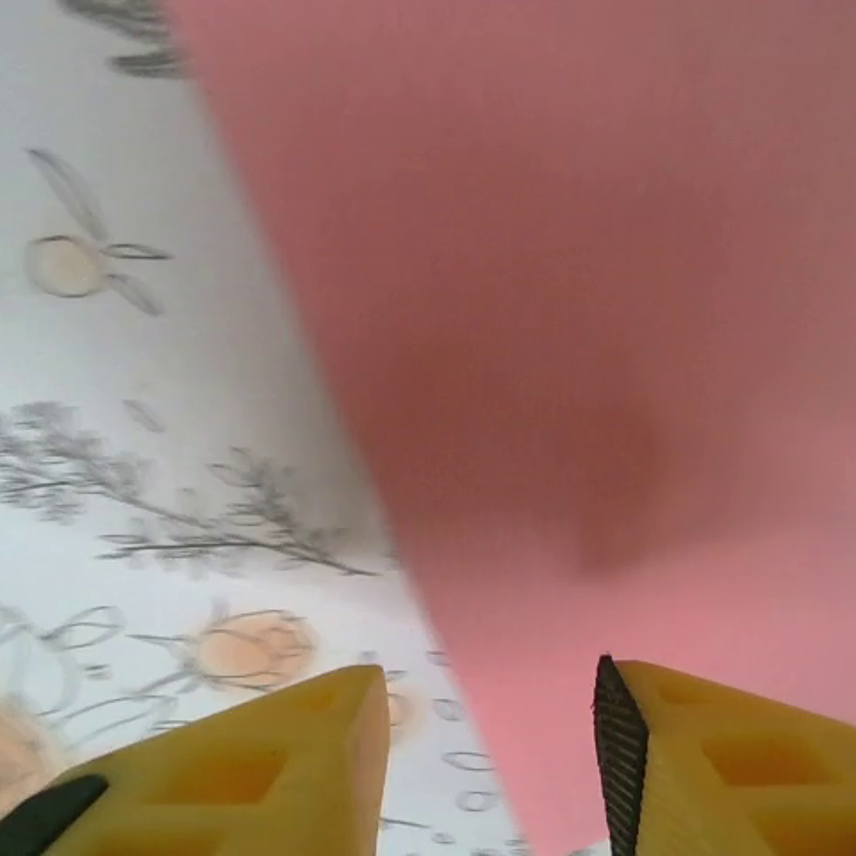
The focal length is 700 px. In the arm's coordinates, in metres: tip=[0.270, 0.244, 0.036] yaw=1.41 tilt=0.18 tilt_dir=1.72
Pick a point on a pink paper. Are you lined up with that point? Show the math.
Pink paper: at (628, 357)
Spot straight below the gripper: (468, 583)
Offset right in the picture ≈ 0.025 m
Offset up in the picture ≈ 0.039 m
Picture right, in the arm's axes = (cos(yaw), sin(yaw)) = (cos(1.41), sin(1.41)) = (0.160, 0.987)
Picture up, in the arm's axes = (-sin(yaw), cos(yaw)) = (-0.987, 0.160)
Move = offset right · picture right + offset up · picture up = 0.025 · (0.160, 0.987) + 0.039 · (-0.987, 0.160) = (-0.034, 0.031) m
Goal = tip + move = (0.270, 0.244) + (-0.034, 0.031) = (0.236, 0.275) m
Length of the move = √((-0.034)² + 0.031²) = 0.046 m
Lined up (within 0.02 m)? 0.046 ≥ 0.02, so no
